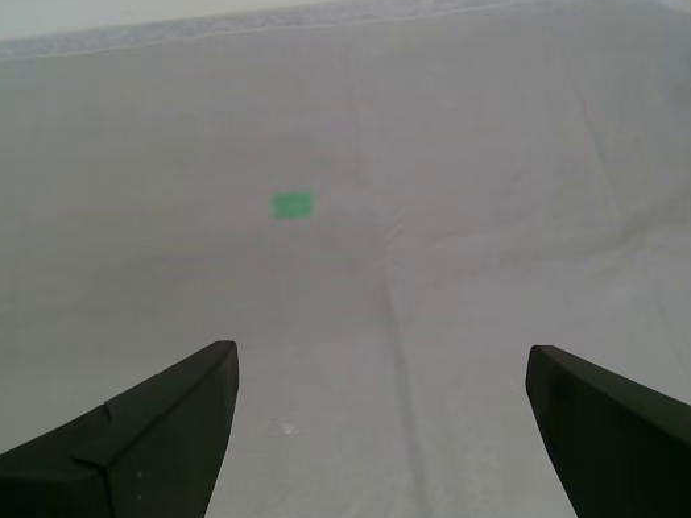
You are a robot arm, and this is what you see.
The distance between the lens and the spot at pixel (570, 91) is 39 centimetres.
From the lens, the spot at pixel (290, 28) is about 42 centimetres away.
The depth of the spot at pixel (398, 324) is 32 centimetres.
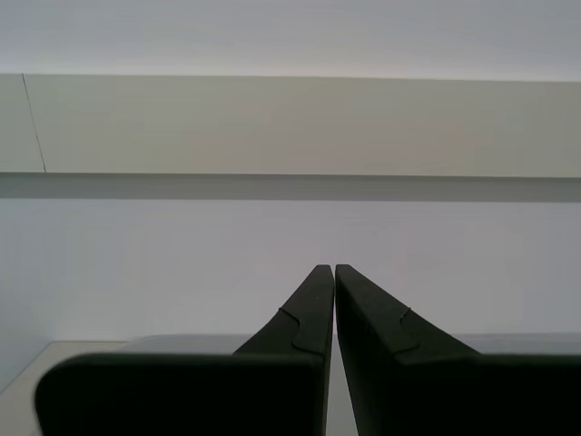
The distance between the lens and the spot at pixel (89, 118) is 41 centimetres.
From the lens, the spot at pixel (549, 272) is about 58 centimetres away.
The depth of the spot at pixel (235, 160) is 44 centimetres.
